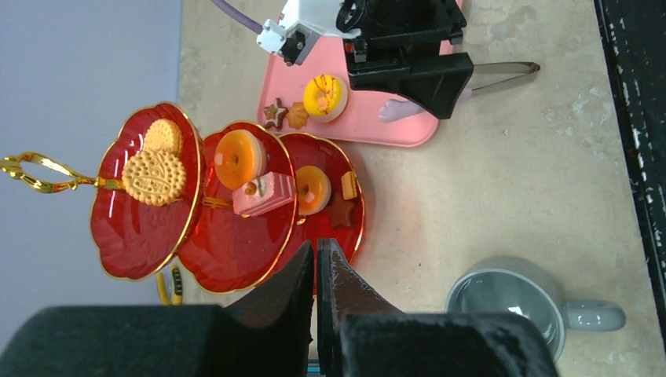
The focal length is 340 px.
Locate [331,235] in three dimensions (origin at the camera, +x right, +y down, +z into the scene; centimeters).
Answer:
(-1.0, 6.0, 46.4)

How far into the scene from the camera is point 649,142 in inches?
12.02

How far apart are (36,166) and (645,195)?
2.585 feet

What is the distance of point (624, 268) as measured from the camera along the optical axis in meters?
0.30

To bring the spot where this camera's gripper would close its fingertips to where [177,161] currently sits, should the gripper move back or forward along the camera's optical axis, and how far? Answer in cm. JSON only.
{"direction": "forward", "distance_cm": 14.2}

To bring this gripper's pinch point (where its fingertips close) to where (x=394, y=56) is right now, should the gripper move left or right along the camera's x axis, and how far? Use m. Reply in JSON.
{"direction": "right", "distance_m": 0.054}

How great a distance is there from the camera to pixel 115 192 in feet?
1.06

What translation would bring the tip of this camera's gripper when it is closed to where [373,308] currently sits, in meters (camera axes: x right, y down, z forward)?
(0.016, 0.002, -0.070)

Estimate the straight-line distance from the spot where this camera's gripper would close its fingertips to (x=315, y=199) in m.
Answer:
0.30

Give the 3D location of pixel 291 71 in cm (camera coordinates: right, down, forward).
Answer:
(-7.5, -19.6, 54.7)

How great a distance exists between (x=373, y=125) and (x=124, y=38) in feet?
1.83

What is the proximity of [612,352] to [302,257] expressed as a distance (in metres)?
0.34

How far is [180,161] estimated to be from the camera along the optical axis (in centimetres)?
29.2

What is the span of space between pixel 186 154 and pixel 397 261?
268 millimetres

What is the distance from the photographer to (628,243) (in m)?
0.31

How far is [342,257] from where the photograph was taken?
4.79 inches

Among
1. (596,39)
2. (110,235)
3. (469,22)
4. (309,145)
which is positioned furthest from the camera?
(309,145)

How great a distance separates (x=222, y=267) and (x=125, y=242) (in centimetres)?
11.2

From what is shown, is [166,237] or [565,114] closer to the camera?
[166,237]

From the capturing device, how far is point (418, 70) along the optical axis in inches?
10.73

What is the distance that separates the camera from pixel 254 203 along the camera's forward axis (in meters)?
0.35

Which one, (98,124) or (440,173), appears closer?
(440,173)

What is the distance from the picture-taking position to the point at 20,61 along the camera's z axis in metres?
0.53

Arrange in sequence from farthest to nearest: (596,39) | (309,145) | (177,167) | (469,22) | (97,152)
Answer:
(97,152) > (309,145) > (469,22) > (596,39) > (177,167)

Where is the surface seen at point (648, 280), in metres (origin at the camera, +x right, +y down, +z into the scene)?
(0.275, 0.079, 0.296)

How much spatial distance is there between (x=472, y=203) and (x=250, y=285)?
0.846 ft
